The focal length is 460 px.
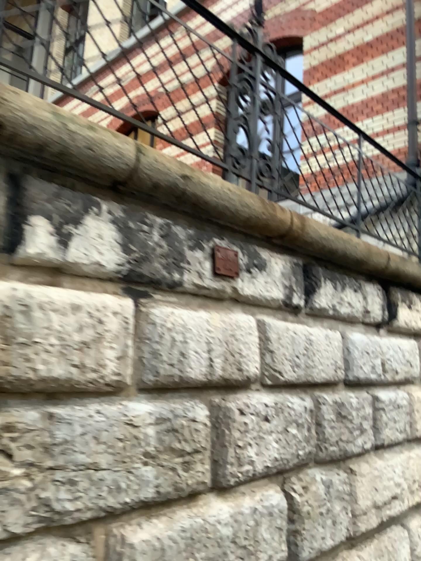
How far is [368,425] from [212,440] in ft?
4.93

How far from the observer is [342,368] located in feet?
10.3

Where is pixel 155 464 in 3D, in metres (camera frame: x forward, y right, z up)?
(1.87, -0.22, -0.76)

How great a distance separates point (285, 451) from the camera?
99.6 inches

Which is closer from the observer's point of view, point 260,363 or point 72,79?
point 72,79

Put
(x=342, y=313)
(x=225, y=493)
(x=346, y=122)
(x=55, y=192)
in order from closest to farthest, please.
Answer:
(x=55, y=192), (x=225, y=493), (x=342, y=313), (x=346, y=122)

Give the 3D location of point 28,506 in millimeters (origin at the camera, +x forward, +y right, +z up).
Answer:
(1482, -578, -741)

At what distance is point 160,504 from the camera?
75.4 inches

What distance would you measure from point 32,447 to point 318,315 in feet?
6.78

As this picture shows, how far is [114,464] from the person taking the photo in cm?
172

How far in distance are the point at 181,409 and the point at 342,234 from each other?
69.0 inches

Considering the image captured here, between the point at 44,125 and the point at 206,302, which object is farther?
the point at 206,302

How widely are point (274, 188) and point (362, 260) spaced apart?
33.3 inches

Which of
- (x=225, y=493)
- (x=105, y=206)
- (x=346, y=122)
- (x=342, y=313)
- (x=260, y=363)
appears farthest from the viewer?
(x=346, y=122)

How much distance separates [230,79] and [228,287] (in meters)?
1.27

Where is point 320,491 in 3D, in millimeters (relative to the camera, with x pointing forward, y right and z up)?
(2648, 630, -1236)

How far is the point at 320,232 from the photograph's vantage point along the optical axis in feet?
9.80

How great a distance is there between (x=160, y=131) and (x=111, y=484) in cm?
161

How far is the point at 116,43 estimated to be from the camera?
7.04 ft

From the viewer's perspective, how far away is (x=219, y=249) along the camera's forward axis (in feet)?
7.91

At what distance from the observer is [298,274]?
9.73 ft

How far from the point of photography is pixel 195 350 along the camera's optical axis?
2139 millimetres

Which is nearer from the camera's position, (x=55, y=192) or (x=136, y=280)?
(x=55, y=192)
